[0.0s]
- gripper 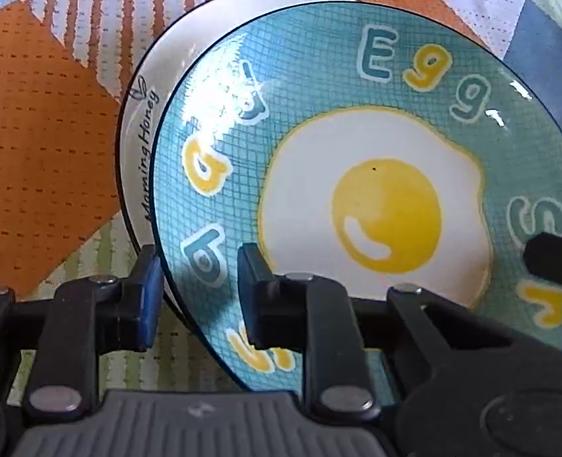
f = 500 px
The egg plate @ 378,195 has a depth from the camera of 8 in.
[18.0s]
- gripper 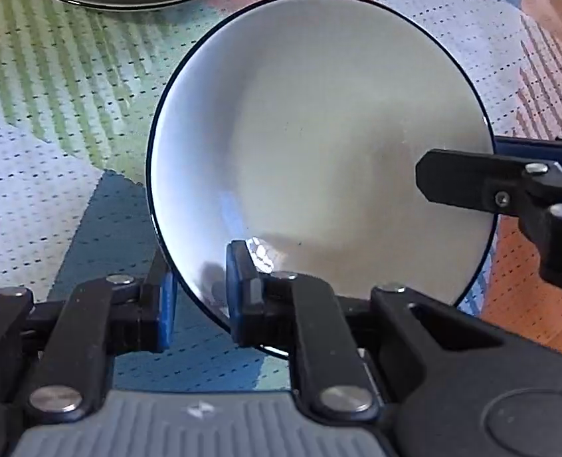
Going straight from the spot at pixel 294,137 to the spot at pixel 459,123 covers 2 in.
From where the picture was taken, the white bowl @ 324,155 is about 7 in away.
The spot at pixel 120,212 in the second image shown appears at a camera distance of 10 in.
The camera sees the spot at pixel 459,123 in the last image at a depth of 6 in.
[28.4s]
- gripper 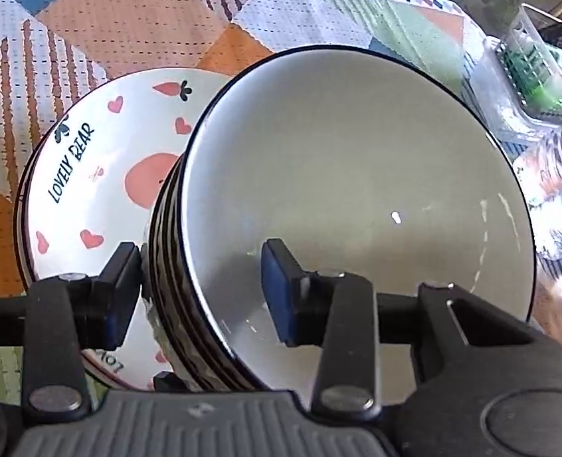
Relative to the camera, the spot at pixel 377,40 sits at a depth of 19 in.
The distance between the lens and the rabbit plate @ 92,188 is 10 in.
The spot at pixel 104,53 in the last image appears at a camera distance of 13 in.
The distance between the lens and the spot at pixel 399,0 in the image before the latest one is 13 in.
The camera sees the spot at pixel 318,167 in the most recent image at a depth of 6 in.
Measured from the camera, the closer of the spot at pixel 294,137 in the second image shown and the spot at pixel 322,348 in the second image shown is the spot at pixel 322,348 in the second image shown.
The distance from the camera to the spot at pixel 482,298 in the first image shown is 8 in.
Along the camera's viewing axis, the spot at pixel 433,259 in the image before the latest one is 6 in out.
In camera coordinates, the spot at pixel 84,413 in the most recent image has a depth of 2 in.
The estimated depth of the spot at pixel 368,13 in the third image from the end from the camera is 8 in.
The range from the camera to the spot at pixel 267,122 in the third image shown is 6 in.
